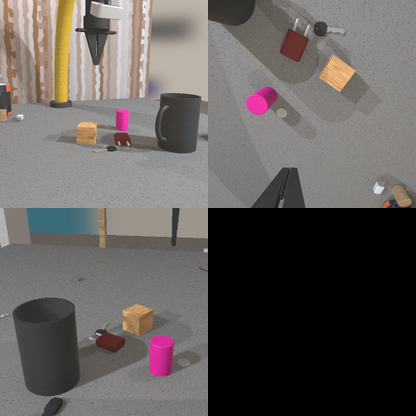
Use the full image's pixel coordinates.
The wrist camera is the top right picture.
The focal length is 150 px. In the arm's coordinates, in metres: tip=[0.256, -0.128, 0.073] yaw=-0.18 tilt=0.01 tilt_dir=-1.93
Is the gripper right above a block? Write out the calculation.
Block: at (336, 73)
Spot straight below the gripper: (308, 100)
Gap right in the image ≈ 0.047 m
Gap up in the image ≈ 0.056 m
Image right, in the arm's axes = (cos(yaw), sin(yaw)) = (cos(-0.18), sin(-0.18)) = (0.984, -0.179)
Image up, in the arm's axes = (-sin(yaw), cos(yaw)) = (0.179, 0.984)
Move = gap right × image right + gap up × image up = 0.047 × (0.984, -0.179) + 0.056 × (0.179, 0.984) = (0.056, 0.047) m
New position = tip + move = (0.256, -0.128) + (0.056, 0.047) = (0.312, -0.081) m
Length of the move = √(0.056² + 0.047²) = 0.073 m
Lined up (within 0.02 m)? 0.073 ≥ 0.02, so no
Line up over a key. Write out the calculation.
Key: at (326, 29)
Spot straight below the gripper: (308, 100)
Gap right in the image ≈ 0.031 m
Gap up in the image ≈ 0.120 m
Image right, in the arm's axes = (cos(yaw), sin(yaw)) = (cos(-0.18), sin(-0.18)) = (0.984, -0.179)
Image up, in the arm's axes = (-sin(yaw), cos(yaw)) = (0.179, 0.984)
Move = gap right × image right + gap up × image up = 0.031 × (0.984, -0.179) + 0.120 × (0.179, 0.984) = (0.052, 0.113) m
New position = tip + move = (0.256, -0.128) + (0.052, 0.113) = (0.308, -0.015) m
Length of the move = √(0.052² + 0.113²) = 0.124 m
Lined up to begin with (within 0.02 m)? 0.124 ≥ 0.02, so no
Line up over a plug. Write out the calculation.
Plug: at (294, 43)
Spot straight below the gripper: (308, 100)
Gap right in the image ≈ -0.018 m
Gap up in the image ≈ 0.099 m
Image right, in the arm's axes = (cos(yaw), sin(yaw)) = (cos(-0.18), sin(-0.18)) = (0.984, -0.179)
Image up, in the arm's axes = (-sin(yaw), cos(yaw)) = (0.179, 0.984)
Move = gap right × image right + gap up × image up = -0.018 × (0.984, -0.179) + 0.099 × (0.179, 0.984) = (0.000, 0.101) m
New position = tip + move = (0.256, -0.128) + (0.000, 0.101) = (0.256, -0.027) m
Length of the move = √(0.000² + 0.101²) = 0.101 m
Lined up to begin with (within 0.02 m)? 0.101 ≥ 0.02, so no
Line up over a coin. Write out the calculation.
Coin: at (281, 112)
Spot straight below the gripper: (308, 100)
Gap right in the image ≈ -0.053 m
Gap up in the image ≈ -0.025 m
Image right, in the arm's axes = (cos(yaw), sin(yaw)) = (cos(-0.18), sin(-0.18)) = (0.984, -0.179)
Image up, in the arm's axes = (-sin(yaw), cos(yaw)) = (0.179, 0.984)
Move = gap right × image right + gap up × image up = -0.053 × (0.984, -0.179) + (-0.025) × (0.179, 0.984) = (-0.057, -0.015) m
New position = tip + move = (0.256, -0.128) + (-0.057, -0.015) = (0.199, -0.143) m
Length of the move = √((-0.057)² + (-0.015)²) = 0.059 m
Lined up to begin with (within 0.02 m)? 0.059 ≥ 0.02, so no
